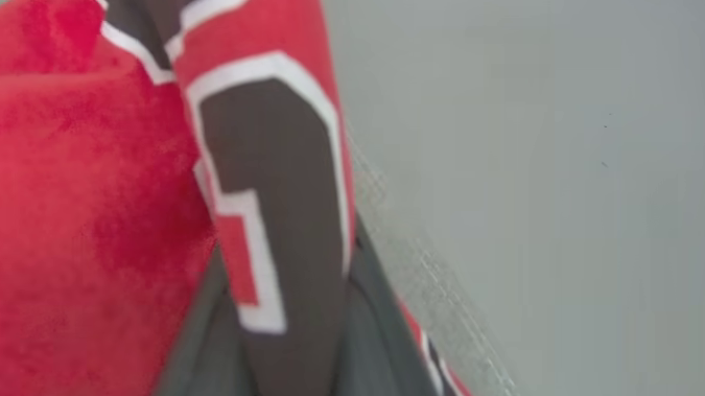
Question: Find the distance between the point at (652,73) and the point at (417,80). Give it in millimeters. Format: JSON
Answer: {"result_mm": 313}

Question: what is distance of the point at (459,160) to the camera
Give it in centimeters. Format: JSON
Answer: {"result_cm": 56.5}

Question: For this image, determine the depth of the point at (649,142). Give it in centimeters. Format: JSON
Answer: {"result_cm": 63.7}

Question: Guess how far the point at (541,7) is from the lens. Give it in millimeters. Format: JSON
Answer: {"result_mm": 653}

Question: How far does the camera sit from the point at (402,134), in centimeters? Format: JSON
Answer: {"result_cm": 55.9}

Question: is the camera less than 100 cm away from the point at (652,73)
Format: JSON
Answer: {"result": true}

